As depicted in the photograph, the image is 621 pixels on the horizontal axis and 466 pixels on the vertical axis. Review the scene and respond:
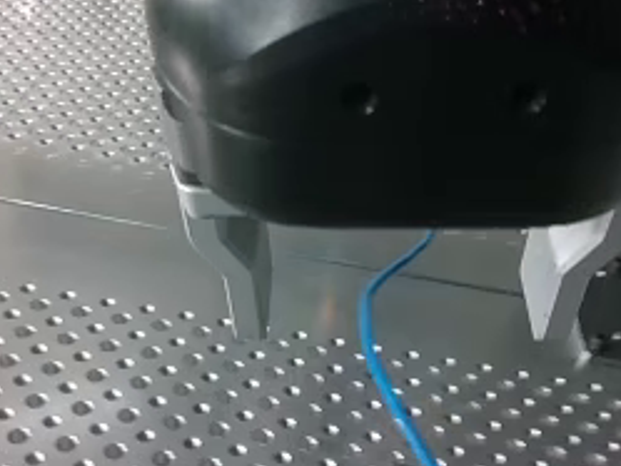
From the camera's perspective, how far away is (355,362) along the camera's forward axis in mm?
386

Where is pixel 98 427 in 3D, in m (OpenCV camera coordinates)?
(-0.093, 0.085, 0.332)

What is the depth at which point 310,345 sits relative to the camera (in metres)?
0.39

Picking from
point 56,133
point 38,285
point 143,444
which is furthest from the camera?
point 56,133

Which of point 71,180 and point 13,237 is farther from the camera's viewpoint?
point 71,180

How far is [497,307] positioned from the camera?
439 mm

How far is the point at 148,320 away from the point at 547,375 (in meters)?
0.21

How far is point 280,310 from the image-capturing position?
409 millimetres

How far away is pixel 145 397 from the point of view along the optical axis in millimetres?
347

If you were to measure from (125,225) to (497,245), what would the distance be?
0.23 meters

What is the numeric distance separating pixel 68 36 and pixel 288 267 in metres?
0.32

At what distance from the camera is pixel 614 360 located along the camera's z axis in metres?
0.41

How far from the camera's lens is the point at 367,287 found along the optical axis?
435mm

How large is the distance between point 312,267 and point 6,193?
184 mm

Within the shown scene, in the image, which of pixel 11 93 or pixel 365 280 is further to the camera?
pixel 11 93

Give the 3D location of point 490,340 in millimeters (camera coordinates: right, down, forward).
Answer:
(100, 60, 414)

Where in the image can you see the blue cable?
(382, 372)

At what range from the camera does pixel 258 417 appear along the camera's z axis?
0.35 meters
